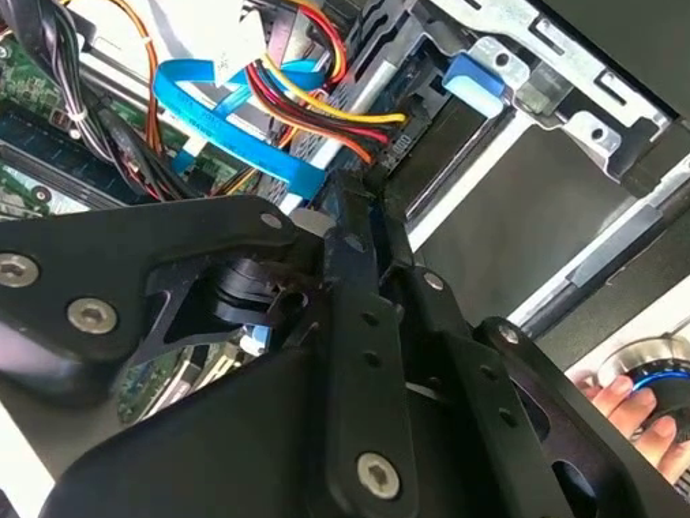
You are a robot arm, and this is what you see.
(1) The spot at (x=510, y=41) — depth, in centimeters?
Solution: Around 13.7 centimeters.
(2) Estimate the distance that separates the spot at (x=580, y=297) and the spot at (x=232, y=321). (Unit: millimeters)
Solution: About 111 millimeters.
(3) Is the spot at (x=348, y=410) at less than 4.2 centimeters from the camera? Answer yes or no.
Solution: no
